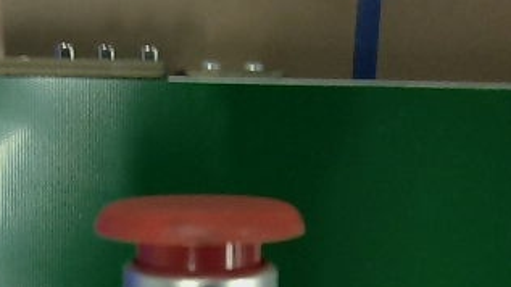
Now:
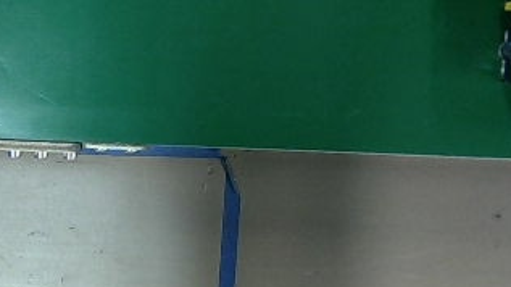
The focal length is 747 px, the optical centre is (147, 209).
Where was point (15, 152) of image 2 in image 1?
out of view
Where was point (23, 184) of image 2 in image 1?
out of view
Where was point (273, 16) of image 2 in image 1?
out of view
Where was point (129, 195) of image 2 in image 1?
out of view
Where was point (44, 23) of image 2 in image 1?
out of view
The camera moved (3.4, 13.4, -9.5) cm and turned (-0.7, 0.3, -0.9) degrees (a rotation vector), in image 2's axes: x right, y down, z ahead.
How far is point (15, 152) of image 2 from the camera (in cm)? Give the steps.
Match in image 1: out of view, so can't triangulate
Estimated depth: about 38.3 cm
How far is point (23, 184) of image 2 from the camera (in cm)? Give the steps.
Match in image 1: out of view, so can't triangulate
Estimated depth: about 45.2 cm
